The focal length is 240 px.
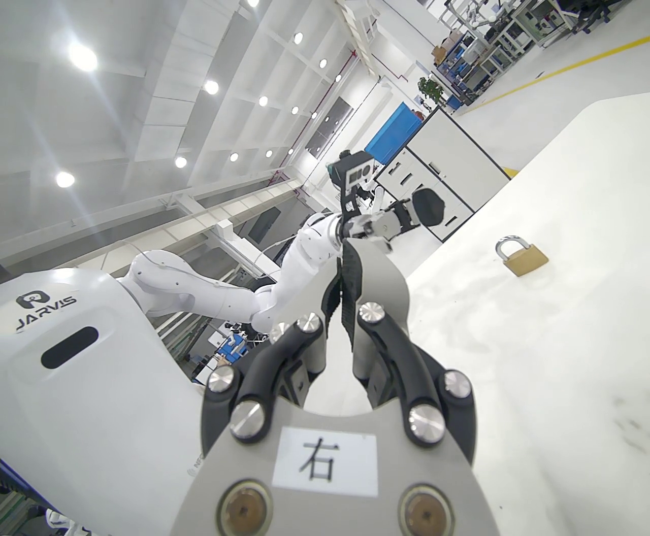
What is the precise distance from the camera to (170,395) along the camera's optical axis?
35.4cm

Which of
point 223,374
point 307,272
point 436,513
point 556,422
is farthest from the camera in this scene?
point 307,272

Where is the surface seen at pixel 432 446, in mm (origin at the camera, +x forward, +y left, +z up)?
(61, -29, -50)

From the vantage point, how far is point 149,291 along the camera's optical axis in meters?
0.488

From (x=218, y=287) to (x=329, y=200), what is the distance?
7.307 meters

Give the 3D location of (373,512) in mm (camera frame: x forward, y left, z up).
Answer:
(51, -11, -58)

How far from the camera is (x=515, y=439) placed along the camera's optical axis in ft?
0.650

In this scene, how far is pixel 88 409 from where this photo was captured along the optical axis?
0.267 metres

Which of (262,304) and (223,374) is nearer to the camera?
(223,374)

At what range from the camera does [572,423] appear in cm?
16.9

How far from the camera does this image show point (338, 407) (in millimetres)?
471

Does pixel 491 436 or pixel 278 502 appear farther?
pixel 491 436

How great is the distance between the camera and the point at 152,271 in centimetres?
49.2

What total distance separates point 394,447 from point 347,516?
19 millimetres

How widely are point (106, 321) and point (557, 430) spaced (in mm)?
521

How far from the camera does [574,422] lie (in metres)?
0.168

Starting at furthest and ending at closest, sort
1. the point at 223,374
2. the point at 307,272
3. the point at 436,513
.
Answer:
the point at 307,272, the point at 223,374, the point at 436,513

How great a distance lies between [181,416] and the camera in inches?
13.70

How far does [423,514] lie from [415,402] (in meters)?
0.026

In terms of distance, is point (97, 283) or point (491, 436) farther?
point (97, 283)

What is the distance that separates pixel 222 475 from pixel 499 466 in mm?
258

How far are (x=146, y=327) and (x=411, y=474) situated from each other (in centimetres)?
46.0

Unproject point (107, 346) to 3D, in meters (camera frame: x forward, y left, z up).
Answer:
(0.314, 0.295, -0.125)
